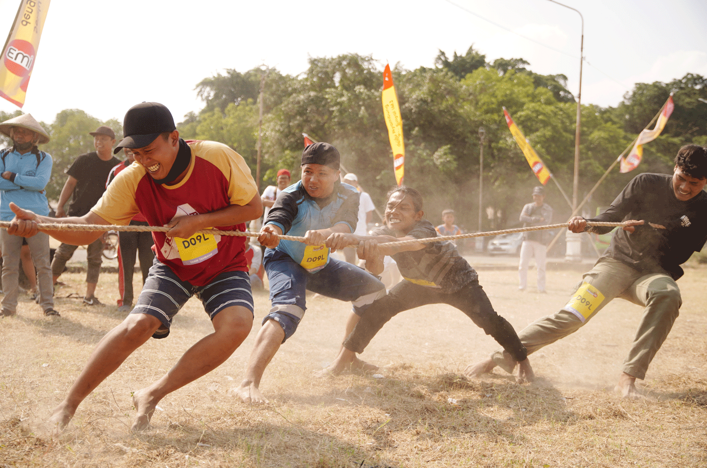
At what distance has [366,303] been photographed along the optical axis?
3869 mm

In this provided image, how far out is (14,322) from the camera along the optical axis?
197 inches

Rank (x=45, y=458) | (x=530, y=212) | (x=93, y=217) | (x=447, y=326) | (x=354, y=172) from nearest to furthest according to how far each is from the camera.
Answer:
(x=45, y=458) → (x=93, y=217) → (x=447, y=326) → (x=530, y=212) → (x=354, y=172)

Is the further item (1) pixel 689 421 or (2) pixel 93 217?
(1) pixel 689 421

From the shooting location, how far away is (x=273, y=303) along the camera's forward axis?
3.35m

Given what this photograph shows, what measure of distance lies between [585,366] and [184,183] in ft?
12.9

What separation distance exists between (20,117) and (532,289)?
8659 millimetres

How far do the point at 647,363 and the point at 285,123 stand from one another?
25492 mm

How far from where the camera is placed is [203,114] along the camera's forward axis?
50688 millimetres

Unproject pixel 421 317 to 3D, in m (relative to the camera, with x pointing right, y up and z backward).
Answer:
(0.91, -1.12, -6.56)

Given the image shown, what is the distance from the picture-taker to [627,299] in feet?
13.0

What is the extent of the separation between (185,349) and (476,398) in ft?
8.38

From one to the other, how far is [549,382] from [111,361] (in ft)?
10.8

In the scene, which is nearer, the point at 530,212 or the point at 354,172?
the point at 530,212

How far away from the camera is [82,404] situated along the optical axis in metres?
2.94

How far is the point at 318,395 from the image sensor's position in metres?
3.43

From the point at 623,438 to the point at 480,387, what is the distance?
110cm

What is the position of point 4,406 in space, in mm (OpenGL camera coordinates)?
(-2030, -1005, -2846)

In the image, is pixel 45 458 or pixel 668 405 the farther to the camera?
pixel 668 405

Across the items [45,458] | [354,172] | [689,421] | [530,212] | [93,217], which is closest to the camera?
[45,458]

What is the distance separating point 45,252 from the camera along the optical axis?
17.8 feet

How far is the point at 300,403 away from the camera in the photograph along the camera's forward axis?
3.23 m

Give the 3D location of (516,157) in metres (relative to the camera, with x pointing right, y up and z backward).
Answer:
(9.48, 4.45, -28.41)
